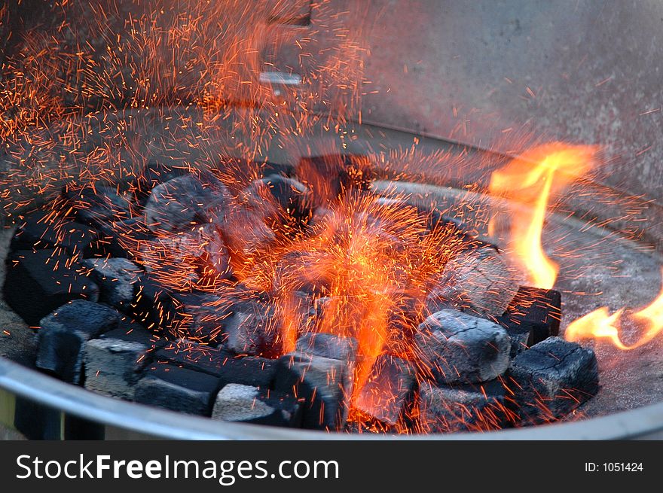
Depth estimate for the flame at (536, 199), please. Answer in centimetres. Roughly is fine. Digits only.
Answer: 61
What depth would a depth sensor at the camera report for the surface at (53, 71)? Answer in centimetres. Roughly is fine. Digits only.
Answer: 56
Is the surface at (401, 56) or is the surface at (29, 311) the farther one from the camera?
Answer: surface at (401, 56)
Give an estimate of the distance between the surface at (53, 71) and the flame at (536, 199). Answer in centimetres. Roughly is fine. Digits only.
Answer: 27
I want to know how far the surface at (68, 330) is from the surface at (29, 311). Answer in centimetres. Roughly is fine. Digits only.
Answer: 4
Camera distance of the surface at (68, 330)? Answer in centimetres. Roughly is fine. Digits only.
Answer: 42
